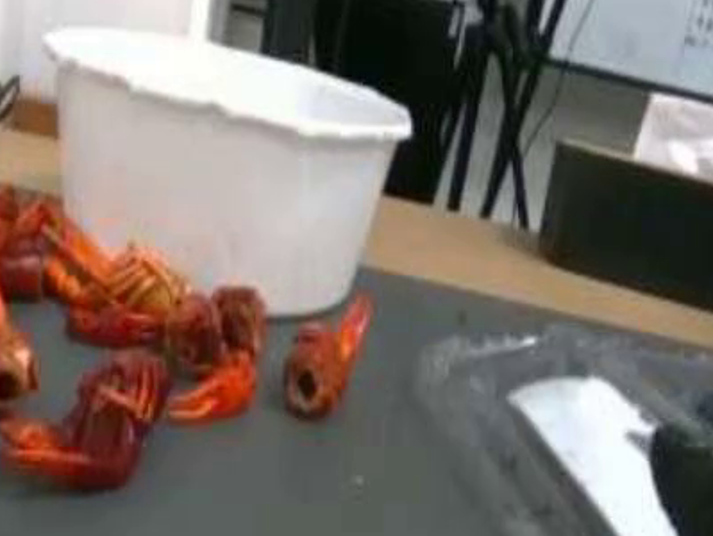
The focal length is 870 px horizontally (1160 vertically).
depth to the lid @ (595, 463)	37.3 centimeters
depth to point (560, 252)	77.6 centimeters
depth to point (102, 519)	29.6 centimeters
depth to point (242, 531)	31.3 centimeters
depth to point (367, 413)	42.6 centimeters
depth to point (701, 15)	271.0 centimeters
